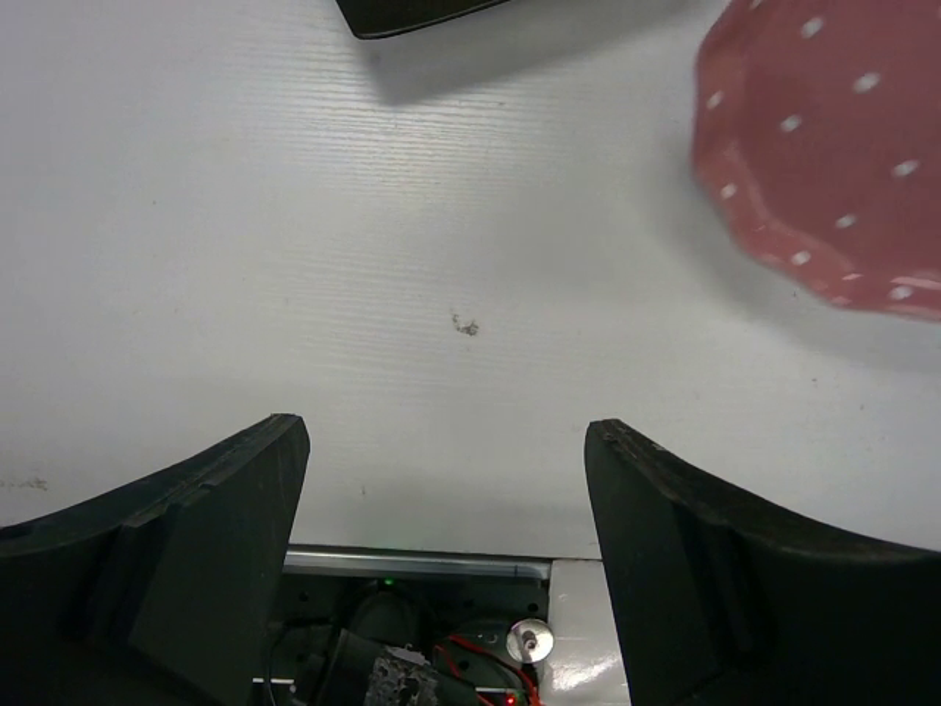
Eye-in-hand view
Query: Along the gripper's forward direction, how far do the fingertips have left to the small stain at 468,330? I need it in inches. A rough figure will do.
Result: 6
